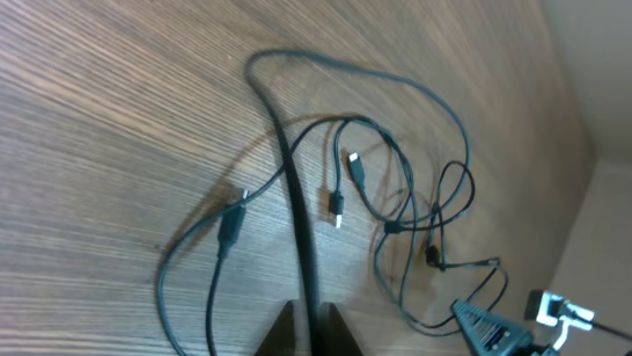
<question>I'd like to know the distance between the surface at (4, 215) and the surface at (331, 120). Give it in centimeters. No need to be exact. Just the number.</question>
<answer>22</answer>
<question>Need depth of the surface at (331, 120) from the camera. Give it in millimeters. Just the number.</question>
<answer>311</answer>
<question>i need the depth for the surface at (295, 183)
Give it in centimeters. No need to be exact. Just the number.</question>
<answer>30</answer>
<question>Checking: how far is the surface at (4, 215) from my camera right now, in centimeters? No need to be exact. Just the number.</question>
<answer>18</answer>
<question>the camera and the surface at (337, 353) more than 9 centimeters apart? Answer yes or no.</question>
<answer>no</answer>
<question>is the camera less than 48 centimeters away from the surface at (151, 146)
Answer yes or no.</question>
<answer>yes</answer>
